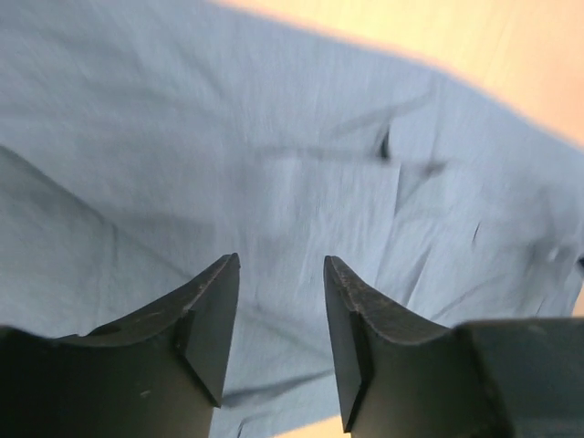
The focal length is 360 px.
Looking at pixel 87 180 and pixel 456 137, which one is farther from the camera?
pixel 456 137

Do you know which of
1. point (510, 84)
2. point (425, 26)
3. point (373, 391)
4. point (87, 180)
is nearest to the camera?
point (373, 391)

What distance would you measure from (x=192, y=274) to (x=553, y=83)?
14.44 inches

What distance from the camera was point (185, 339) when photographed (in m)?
0.08

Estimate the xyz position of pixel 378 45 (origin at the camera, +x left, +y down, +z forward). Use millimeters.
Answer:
(-54, -116, 230)

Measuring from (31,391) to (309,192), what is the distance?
190 millimetres

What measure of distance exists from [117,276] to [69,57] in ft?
0.34

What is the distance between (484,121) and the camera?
290 mm

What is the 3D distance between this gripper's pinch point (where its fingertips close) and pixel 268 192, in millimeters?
69

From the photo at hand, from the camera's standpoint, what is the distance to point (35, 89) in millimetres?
149

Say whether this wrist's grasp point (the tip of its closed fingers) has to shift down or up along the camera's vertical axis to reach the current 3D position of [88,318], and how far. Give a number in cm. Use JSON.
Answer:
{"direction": "down", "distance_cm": 3.1}

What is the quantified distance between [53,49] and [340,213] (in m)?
0.17

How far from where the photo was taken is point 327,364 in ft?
0.83

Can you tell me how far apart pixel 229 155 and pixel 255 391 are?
152 millimetres

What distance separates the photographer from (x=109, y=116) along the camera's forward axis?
0.16 metres

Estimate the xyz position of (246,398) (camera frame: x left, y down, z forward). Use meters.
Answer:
(0.031, 0.112, 0.229)

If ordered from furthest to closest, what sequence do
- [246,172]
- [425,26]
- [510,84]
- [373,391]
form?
1. [510,84]
2. [425,26]
3. [246,172]
4. [373,391]

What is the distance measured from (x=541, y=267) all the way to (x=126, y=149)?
16.65 inches

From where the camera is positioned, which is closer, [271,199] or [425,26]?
[271,199]

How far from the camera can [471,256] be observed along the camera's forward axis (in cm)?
32.0

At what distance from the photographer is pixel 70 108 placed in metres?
0.16

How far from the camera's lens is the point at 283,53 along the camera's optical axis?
0.20 meters

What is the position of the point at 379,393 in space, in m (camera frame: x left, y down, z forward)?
(-0.014, 0.029, 0.060)

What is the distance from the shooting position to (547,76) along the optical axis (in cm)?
32.6

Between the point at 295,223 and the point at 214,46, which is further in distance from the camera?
the point at 295,223

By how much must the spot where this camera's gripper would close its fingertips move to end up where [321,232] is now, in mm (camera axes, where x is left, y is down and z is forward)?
(-23, -11, 80)

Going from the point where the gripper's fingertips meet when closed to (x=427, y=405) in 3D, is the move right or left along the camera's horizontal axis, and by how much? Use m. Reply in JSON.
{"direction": "right", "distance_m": 0.023}
